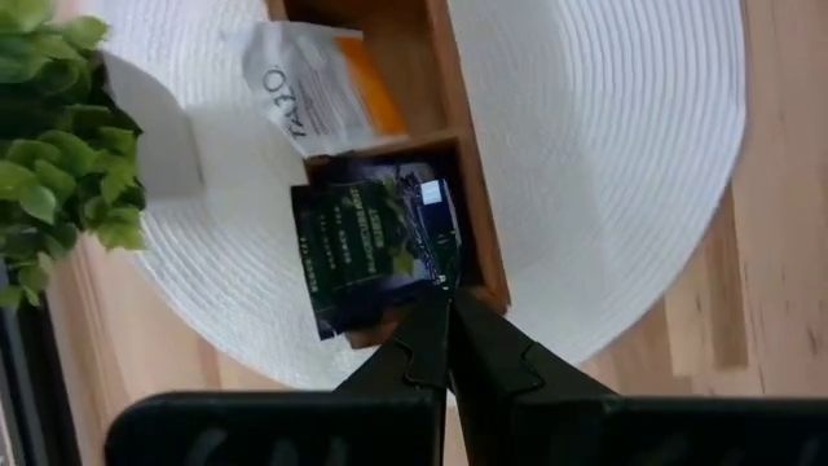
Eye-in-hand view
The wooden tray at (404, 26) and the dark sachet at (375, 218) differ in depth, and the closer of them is the dark sachet.
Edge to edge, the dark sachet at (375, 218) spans 74 millimetres.
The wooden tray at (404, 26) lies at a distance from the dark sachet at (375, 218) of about 113 millimetres.
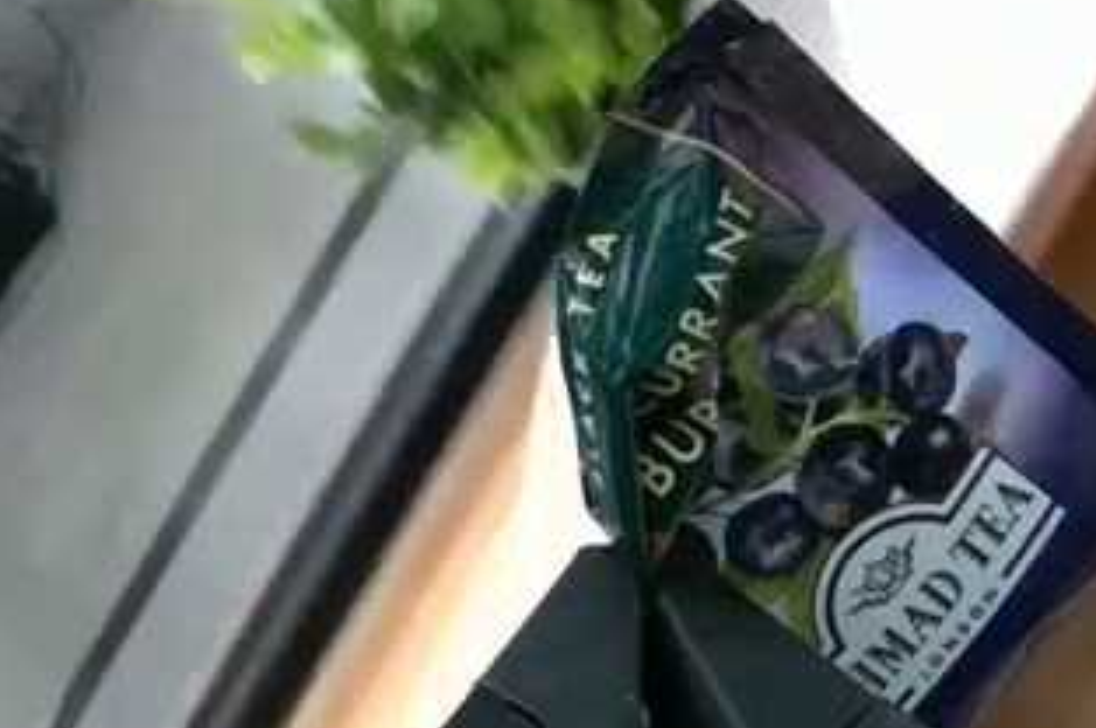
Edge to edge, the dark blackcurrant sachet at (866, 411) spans 40 millimetres.
